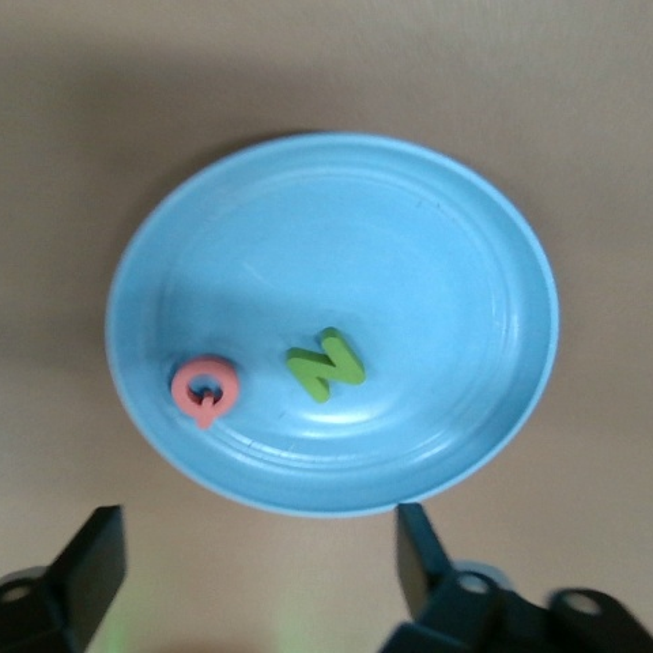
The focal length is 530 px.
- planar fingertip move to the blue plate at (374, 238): 0.046 meters to the right / 0.090 meters up
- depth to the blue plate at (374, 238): 0.226 meters
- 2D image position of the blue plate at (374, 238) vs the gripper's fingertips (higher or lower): higher
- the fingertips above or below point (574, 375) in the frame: below
